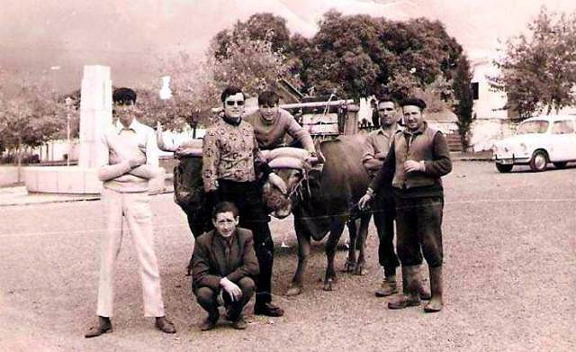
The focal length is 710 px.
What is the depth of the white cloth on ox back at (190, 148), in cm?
686.3
